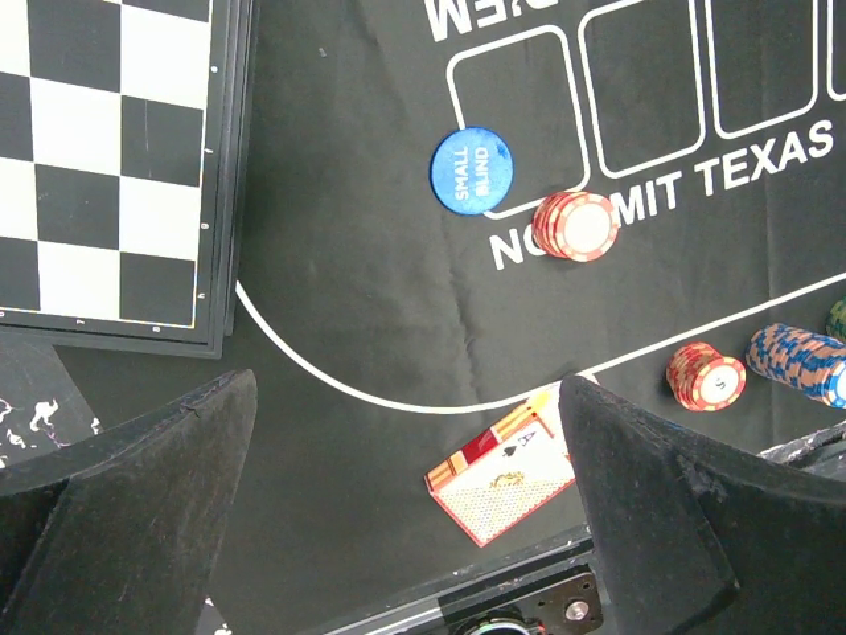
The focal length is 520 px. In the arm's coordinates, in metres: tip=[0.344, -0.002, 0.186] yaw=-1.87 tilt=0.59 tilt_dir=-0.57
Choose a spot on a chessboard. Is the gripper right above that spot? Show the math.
Chessboard: pixel (124, 131)
Where the gripper would land: (357, 266)
Error right in the picture ≈ -0.107 m
Error up in the picture ≈ 0.073 m
Picture right, in the arm's axes = (cos(yaw), sin(yaw)) = (cos(-1.87), sin(-1.87)) = (-0.295, -0.956)
Picture up, in the arm's axes = (-sin(yaw), cos(yaw)) = (0.956, -0.295)
Move = error right × picture right + error up × picture up = -0.107 × (-0.295, -0.956) + 0.073 × (0.956, -0.295) = (0.101, 0.081) m
Target = tip + move = (0.344, -0.002) + (0.101, 0.081) = (0.445, 0.079) m
Length of the move = √(0.101² + 0.081²) = 0.129 m
Lined up (within 0.02 m)? 0.129 ≥ 0.02, so no
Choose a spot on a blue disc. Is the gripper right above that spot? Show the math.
Blue disc: pixel (471, 175)
Where the gripper would land: (357, 266)
Error right in the picture ≈ 0.067 m
Error up in the picture ≈ 0.053 m
Picture right, in the arm's axes = (cos(yaw), sin(yaw)) = (cos(-1.87), sin(-1.87)) = (-0.295, -0.956)
Picture up, in the arm's axes = (-sin(yaw), cos(yaw)) = (0.956, -0.295)
Move = error right × picture right + error up × picture up = 0.067 × (-0.295, -0.956) + 0.053 × (0.956, -0.295) = (0.031, -0.080) m
Target = tip + move = (0.344, -0.002) + (0.031, -0.080) = (0.375, -0.082) m
Length of the move = √(0.031² + (-0.080)²) = 0.086 m
Lined up (within 0.02 m)? 0.086 ≥ 0.02, so no
